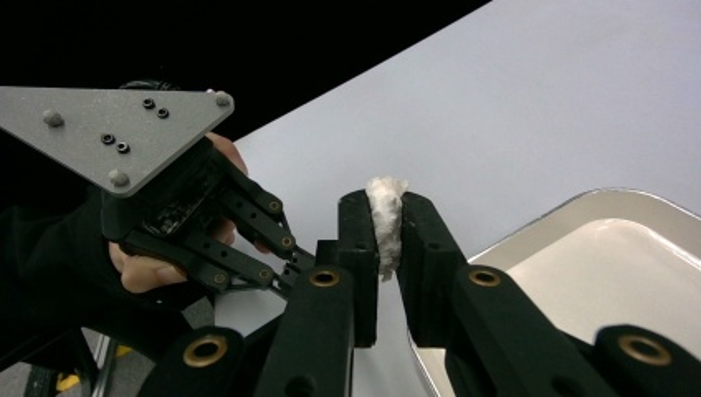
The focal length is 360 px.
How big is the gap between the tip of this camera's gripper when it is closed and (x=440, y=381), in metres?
0.111

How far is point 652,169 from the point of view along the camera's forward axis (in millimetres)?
216

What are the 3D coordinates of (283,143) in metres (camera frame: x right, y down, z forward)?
(-0.078, -0.065, 0.425)

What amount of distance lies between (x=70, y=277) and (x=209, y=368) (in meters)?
0.280

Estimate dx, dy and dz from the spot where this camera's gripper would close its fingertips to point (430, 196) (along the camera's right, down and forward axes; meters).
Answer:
(0.053, -0.008, 0.162)

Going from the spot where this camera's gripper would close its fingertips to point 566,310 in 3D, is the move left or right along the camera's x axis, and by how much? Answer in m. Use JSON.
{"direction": "right", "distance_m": 0.100}

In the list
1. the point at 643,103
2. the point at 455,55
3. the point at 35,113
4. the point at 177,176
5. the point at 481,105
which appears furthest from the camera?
the point at 455,55

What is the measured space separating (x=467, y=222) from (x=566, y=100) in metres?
0.142

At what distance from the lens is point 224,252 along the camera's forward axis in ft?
0.604

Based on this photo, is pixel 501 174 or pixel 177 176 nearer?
pixel 177 176

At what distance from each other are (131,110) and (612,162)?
0.274 meters

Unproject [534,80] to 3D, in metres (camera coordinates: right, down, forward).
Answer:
(0.167, -0.106, 0.322)

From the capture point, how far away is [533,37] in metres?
0.373

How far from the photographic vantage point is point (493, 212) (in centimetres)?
24.1

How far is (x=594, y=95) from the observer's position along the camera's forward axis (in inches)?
11.00

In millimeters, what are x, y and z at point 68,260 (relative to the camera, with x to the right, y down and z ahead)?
(-197, 44, 250)

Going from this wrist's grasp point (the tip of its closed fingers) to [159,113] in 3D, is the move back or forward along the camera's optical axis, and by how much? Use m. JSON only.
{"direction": "forward", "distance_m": 0.041}

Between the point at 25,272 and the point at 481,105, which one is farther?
the point at 481,105

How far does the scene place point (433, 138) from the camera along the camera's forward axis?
0.322 meters

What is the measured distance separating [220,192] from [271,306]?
0.337ft

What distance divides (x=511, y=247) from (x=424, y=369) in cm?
8.4

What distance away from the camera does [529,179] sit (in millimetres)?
248

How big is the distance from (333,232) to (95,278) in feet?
0.560

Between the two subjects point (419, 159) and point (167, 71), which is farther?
point (167, 71)

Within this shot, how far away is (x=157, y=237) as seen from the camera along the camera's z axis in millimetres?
177

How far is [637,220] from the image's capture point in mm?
193

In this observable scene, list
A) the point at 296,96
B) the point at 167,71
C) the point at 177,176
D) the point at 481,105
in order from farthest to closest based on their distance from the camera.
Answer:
the point at 296,96 > the point at 167,71 > the point at 481,105 > the point at 177,176
